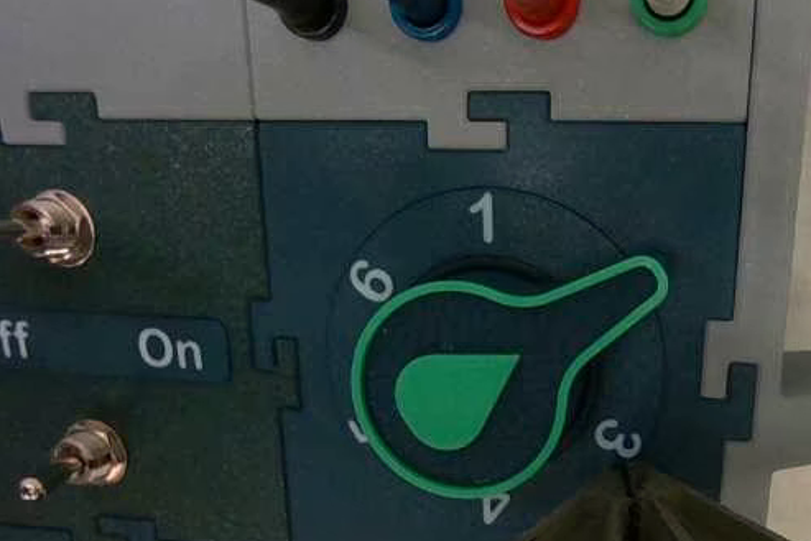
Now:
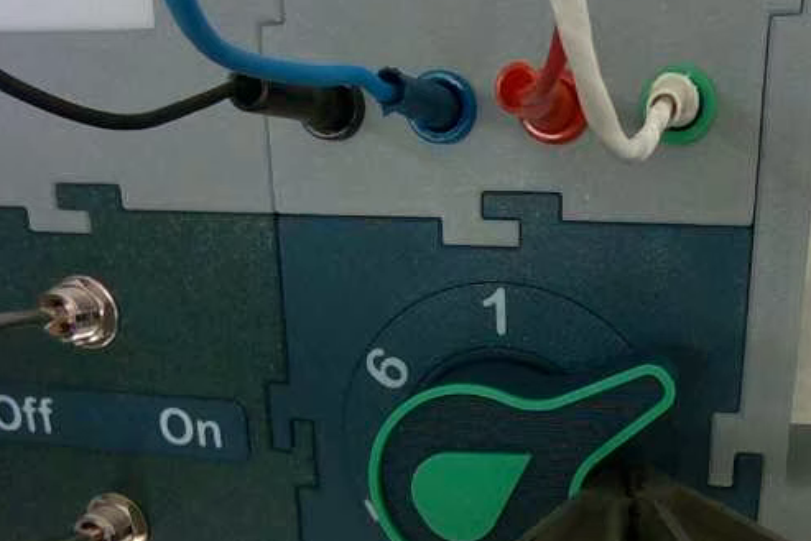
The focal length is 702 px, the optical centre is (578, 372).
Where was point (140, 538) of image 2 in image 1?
[119, 466]
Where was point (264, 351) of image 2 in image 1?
[245, 265]
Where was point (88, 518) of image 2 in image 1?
[65, 446]
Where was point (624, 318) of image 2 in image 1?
[614, 222]
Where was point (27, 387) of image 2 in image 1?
[1, 309]
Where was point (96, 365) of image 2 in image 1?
[72, 286]
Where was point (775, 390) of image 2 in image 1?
[770, 297]
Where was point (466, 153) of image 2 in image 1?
[452, 51]
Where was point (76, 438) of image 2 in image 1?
[52, 362]
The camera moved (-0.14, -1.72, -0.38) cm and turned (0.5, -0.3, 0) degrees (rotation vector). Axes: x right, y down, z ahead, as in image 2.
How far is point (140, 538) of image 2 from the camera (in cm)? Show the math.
Match in image 1: (119, 466)
Lens distortion: small
Without the rotation = (119, 466) rotated by (-0.5, 0.3, 0) degrees = (124, 472)
Shift in y = 472 − 538 = -66 px
Pixels from centre = 472 − 372 = 100 px
Depth = (focal length × move down − pixels from centre × move ahead) ÷ shift = (702 × (-1.72) − 100 × (-0.38)) ÷ (-66) = (-1207.44 − (-38)) ÷ (-66) = -1169.44 ÷ (-66) = 17.7 cm
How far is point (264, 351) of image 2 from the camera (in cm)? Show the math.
Match in image 1: (245, 265)
Lens distortion: small
Without the rotation = (245, 265) rotated by (-0.5, 0.3, 0) degrees = (250, 272)
Shift in y = 272 − 351 = -79 px
Pixels from centre = 272 − 372 = -100 px
Depth = (focal length × move down − pixels from centre × move ahead) ÷ shift = (702 × (-1.72) − (-100) × (-0.38)) ÷ (-79) = (-1207.44 − 38) ÷ (-79) = -1245.44 ÷ (-79) = 15.8 cm
